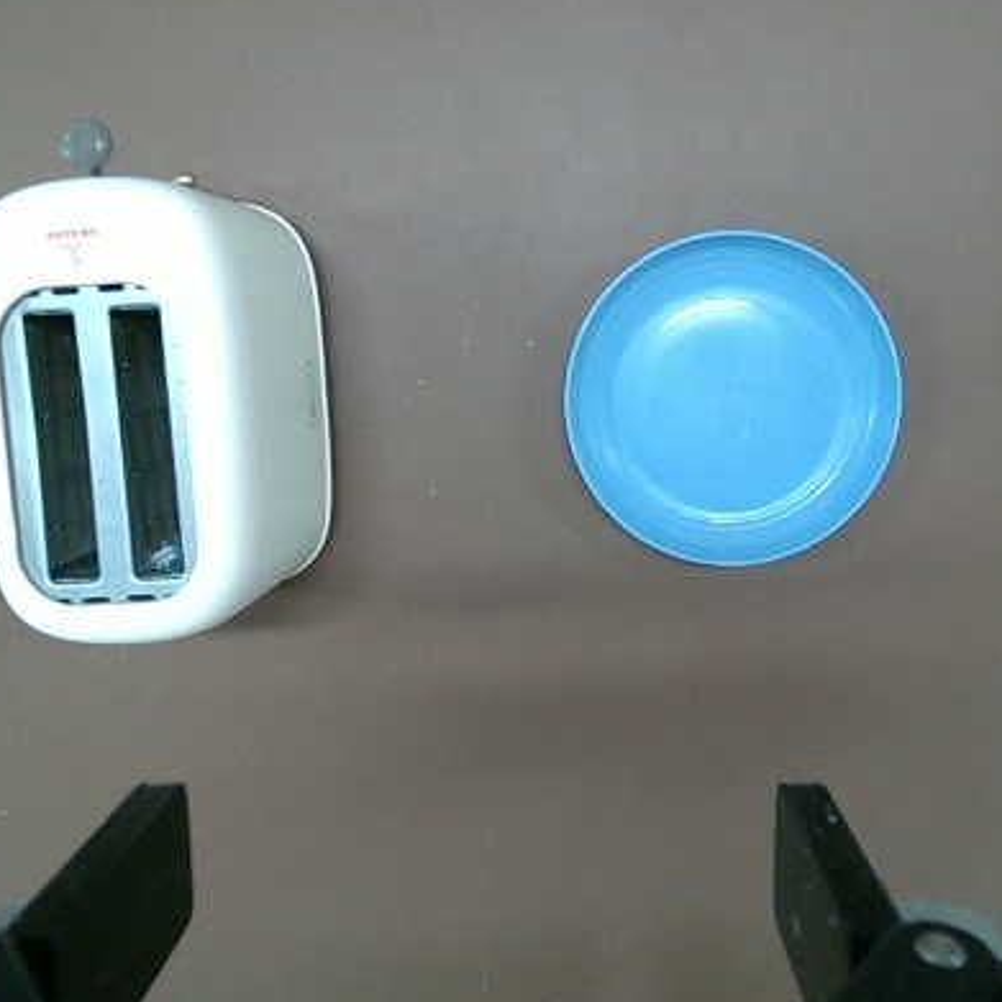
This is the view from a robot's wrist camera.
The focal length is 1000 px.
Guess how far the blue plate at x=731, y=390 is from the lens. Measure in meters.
Approximately 0.606 m.
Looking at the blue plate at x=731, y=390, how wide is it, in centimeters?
Approximately 19.7 cm.
